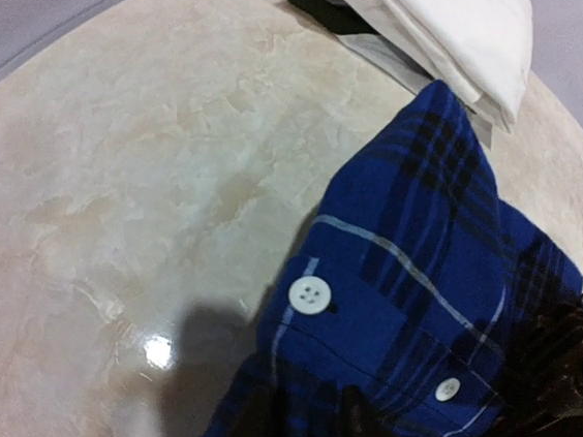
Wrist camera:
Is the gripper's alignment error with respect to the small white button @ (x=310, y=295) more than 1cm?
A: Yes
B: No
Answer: A: Yes
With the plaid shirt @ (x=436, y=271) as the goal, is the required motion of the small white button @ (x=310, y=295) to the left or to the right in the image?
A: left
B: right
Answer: B: right
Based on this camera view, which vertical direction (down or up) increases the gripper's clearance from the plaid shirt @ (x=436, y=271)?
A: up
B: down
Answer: B: down
